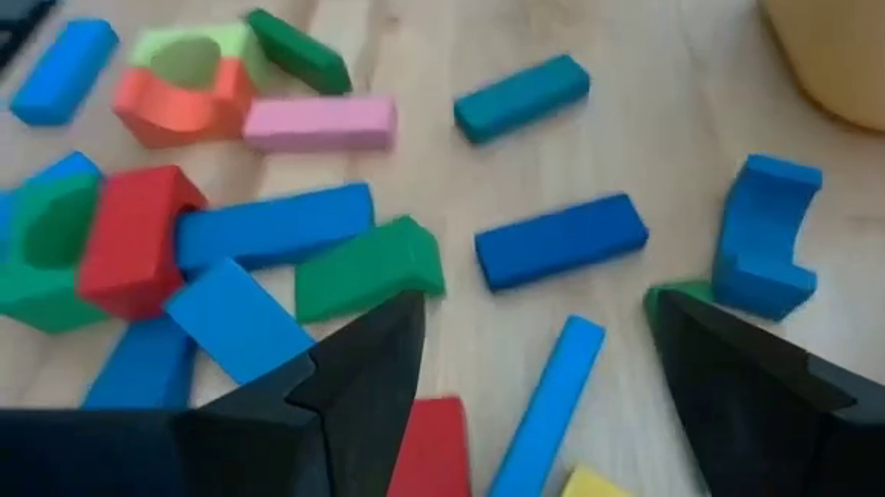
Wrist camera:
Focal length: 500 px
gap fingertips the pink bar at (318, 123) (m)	0.188
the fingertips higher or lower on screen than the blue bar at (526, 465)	higher
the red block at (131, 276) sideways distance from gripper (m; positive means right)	-0.152
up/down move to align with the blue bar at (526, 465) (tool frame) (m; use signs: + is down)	+0.072
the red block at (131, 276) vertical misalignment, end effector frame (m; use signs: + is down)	+0.032
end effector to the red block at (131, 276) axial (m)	0.076
